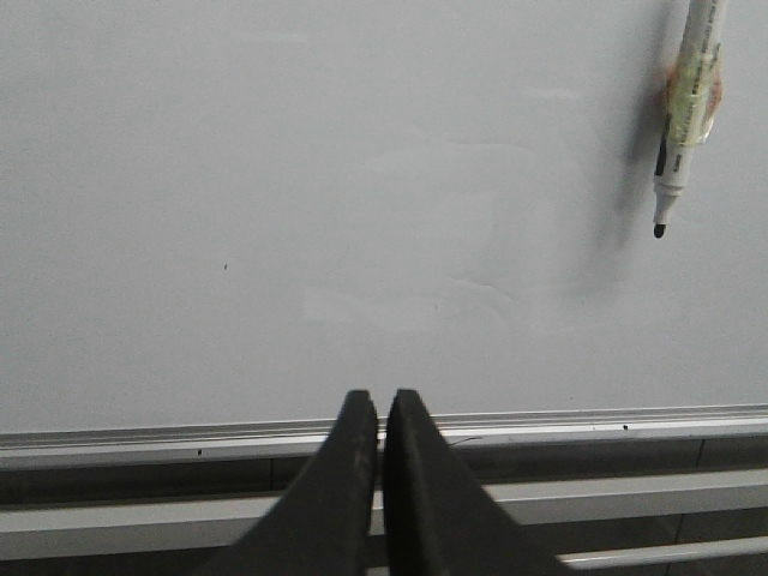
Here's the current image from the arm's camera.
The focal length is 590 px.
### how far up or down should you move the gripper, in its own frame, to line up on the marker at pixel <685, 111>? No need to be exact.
4cm up

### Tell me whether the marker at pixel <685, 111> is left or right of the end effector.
right

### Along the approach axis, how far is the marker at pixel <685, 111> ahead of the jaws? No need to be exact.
19cm

